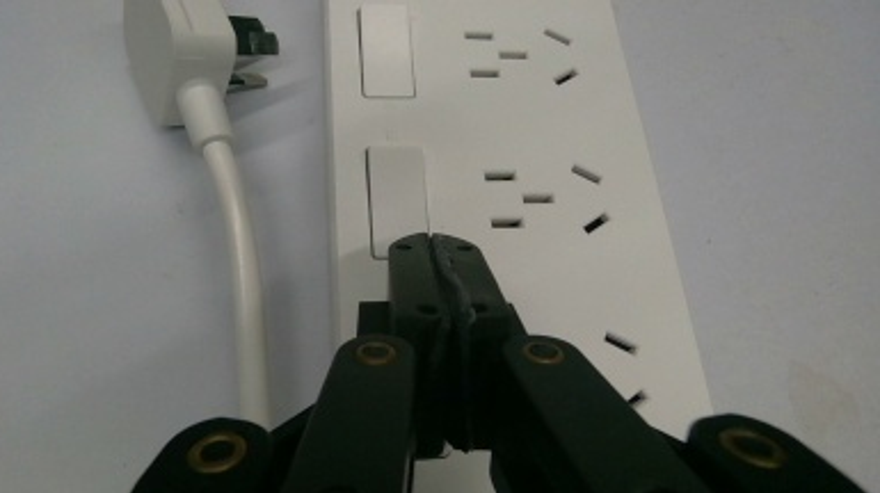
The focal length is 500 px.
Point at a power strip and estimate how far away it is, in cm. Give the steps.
Location: (490, 149)
Endpoints: (335, 223), (664, 214)
Apparent size = √((664 - 335)² + (223 - 214)²) = 329 px
True size ≈ 8.4 cm
Depth = focal length · true size / apparent size = 500 · 8.4 / 329 = 12.8 cm
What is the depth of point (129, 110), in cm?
14.7
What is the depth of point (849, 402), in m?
0.143
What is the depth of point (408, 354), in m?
0.072
